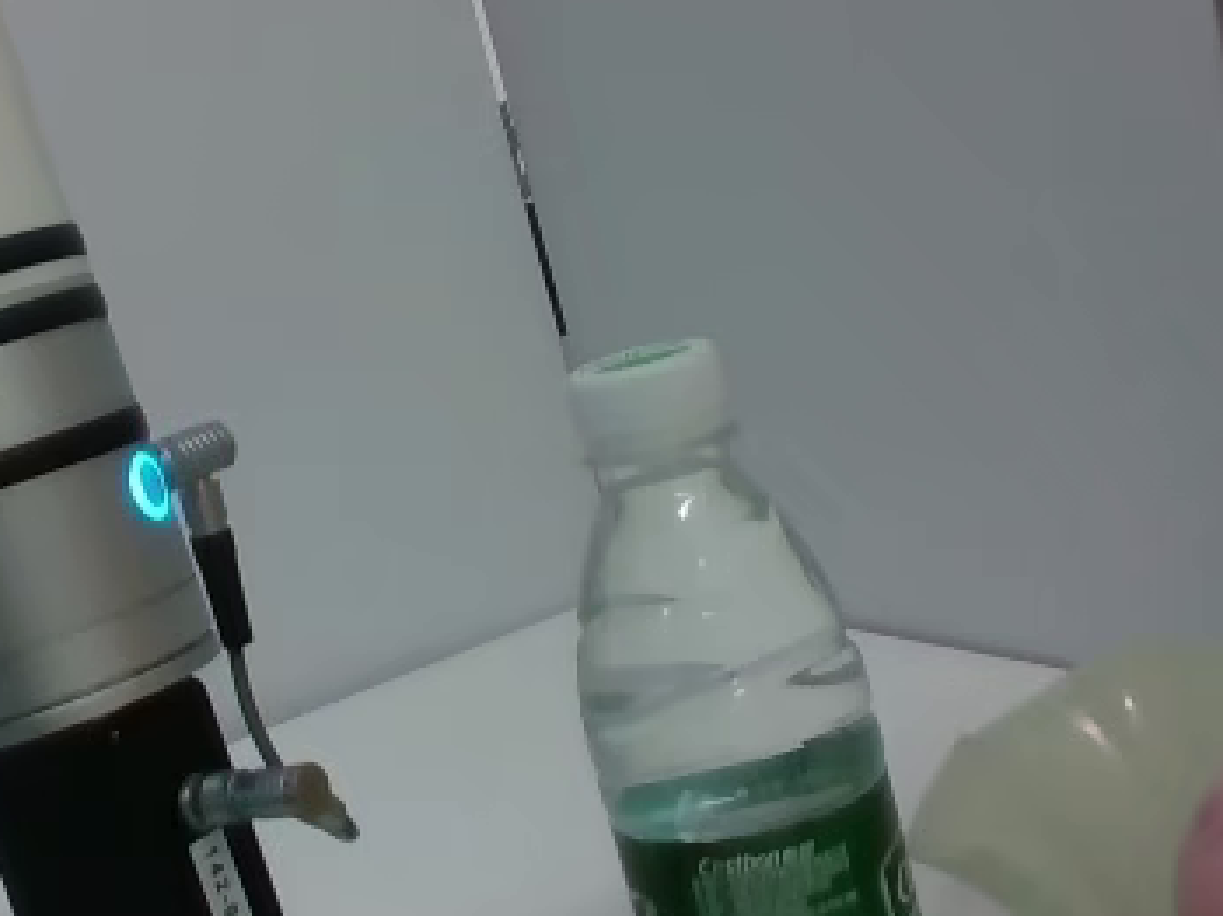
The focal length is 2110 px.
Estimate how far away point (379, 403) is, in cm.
91.8
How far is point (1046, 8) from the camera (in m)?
0.627
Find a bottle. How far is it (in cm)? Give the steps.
Location: (725, 676)
Opposite edges: (606, 802), (878, 737)
Size in the image = sqrt((878 - 606)**2 + (802 - 737)**2) = 280 px
Real size ~ 5.7 cm
Distance = focal length * real size / size in the image = 2110 * 5.7 / 280 = 43.0 cm
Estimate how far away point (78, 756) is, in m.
0.360
